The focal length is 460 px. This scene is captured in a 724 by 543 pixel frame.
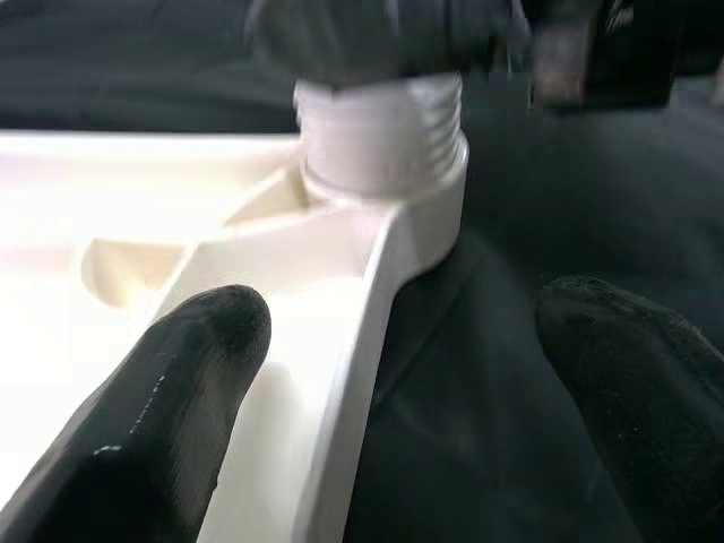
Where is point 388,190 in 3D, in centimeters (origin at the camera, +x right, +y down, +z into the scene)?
(0.8, -2.9, 16.4)

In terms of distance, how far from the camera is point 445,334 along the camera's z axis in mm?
170

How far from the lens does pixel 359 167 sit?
6.33 inches

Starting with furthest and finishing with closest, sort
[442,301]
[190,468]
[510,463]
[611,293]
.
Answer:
[442,301] → [510,463] → [611,293] → [190,468]

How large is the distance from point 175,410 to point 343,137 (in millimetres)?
115

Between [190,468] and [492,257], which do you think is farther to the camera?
[492,257]

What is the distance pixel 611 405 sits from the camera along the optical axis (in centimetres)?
7.1

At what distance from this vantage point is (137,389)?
60 millimetres

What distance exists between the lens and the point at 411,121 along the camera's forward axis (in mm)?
149

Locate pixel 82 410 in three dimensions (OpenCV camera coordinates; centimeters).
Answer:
(-3.7, 1.8, 6.0)

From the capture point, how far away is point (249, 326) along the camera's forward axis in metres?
0.089

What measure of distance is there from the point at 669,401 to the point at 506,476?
0.253 ft

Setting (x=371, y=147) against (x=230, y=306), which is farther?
(x=371, y=147)

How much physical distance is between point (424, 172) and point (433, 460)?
95 mm

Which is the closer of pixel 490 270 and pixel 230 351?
pixel 230 351

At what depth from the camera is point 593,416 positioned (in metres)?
0.078

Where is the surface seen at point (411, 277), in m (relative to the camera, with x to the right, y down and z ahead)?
(0.019, 0.003, 0.189)

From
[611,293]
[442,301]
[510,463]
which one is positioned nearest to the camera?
[611,293]

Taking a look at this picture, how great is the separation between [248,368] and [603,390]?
62 millimetres

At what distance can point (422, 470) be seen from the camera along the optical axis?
13.4 cm

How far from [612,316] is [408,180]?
0.099 metres

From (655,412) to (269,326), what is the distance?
73 mm

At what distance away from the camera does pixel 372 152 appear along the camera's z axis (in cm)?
15.6
